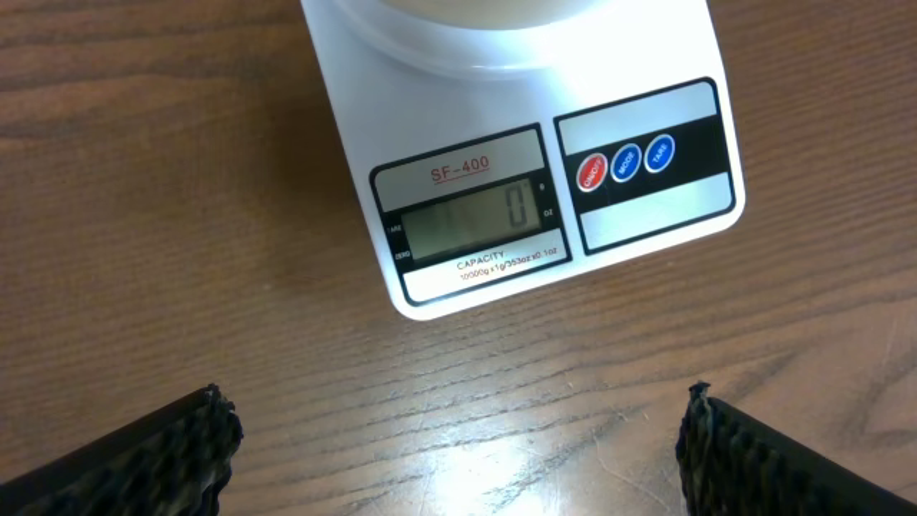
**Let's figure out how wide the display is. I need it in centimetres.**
Approximately 1.9 cm

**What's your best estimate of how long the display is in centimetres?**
Approximately 5.2 cm

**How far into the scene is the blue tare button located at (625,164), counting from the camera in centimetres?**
Approximately 18.4 cm

